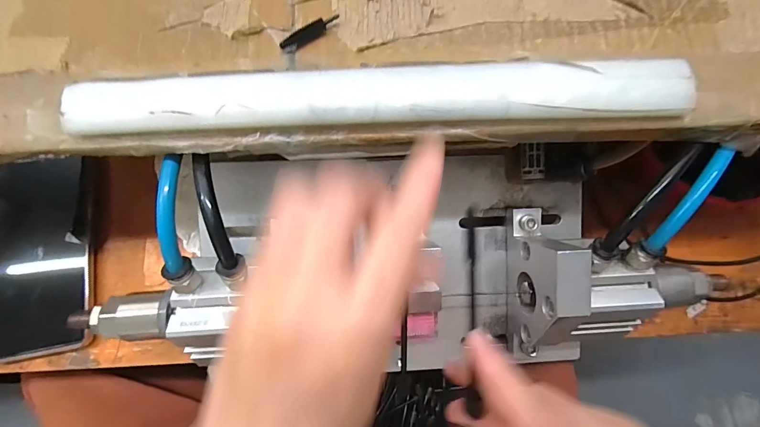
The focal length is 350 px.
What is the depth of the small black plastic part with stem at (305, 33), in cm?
18.1
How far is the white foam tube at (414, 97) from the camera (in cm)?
16.7
